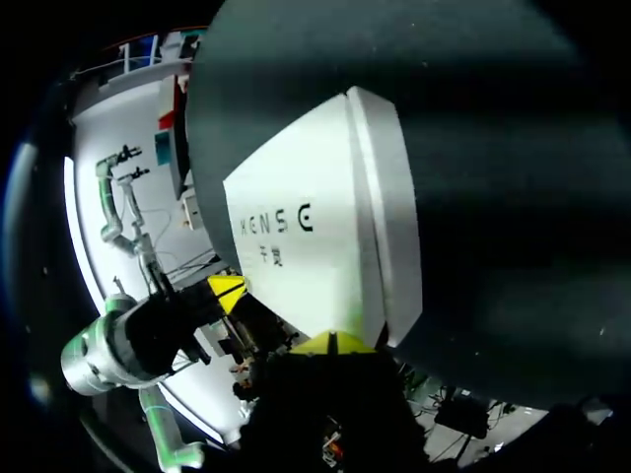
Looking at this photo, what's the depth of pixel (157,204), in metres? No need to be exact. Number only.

2.1

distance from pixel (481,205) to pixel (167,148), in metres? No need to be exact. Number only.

2.3

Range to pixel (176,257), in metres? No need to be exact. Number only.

2.5

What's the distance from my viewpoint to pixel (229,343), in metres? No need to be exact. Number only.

2.6

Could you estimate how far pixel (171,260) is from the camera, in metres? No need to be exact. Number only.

2.4

